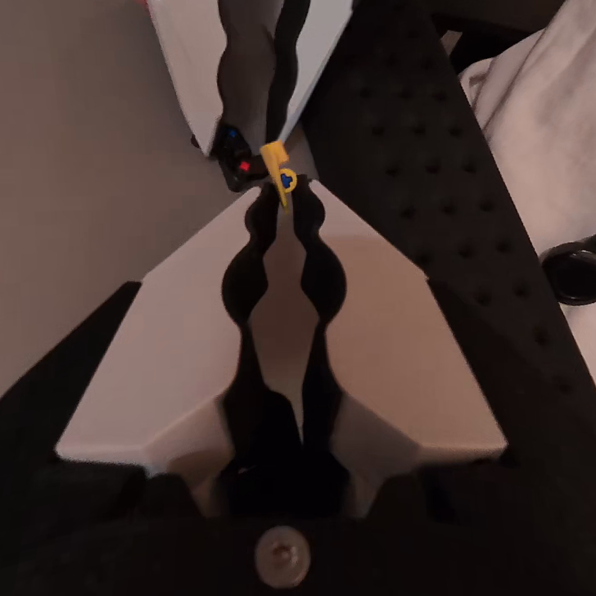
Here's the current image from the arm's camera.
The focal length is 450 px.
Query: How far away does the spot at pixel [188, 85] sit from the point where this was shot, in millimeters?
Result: Maybe 152 millimeters.
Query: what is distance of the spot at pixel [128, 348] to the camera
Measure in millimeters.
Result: That's 81 millimeters.
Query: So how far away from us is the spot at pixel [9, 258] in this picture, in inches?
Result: Looks like 5.9 inches.
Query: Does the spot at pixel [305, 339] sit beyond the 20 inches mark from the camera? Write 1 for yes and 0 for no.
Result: 0
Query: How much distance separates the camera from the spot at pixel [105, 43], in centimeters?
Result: Roughly 18.6 centimeters from the viewpoint.
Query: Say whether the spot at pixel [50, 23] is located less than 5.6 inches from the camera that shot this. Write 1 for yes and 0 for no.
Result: 0
